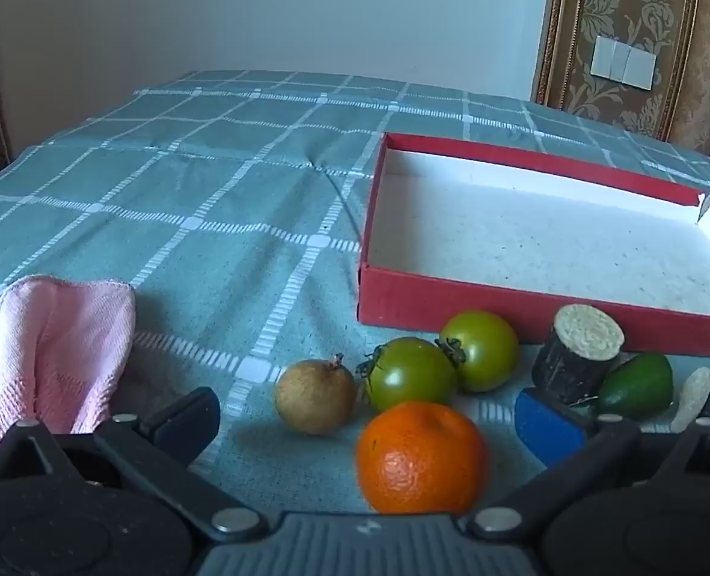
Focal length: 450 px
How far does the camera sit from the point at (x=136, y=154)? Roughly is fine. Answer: That's 38 centimetres.
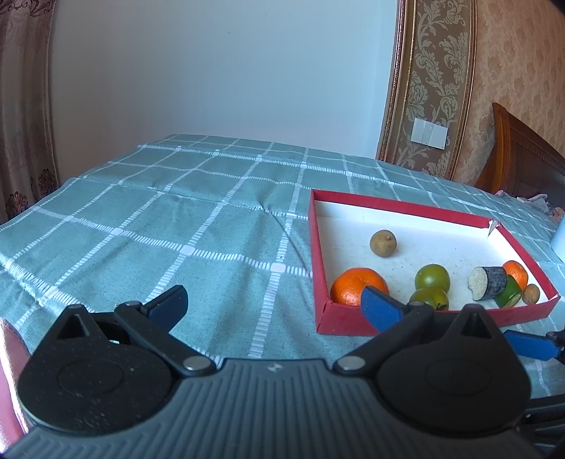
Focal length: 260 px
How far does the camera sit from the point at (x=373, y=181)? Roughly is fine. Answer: That's 50 centimetres.
